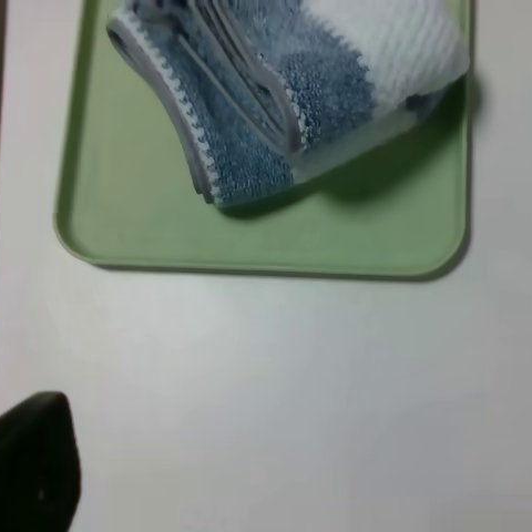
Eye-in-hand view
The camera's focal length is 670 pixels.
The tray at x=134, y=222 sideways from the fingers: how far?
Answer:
left 13 cm
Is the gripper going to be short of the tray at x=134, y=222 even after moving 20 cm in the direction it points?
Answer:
yes
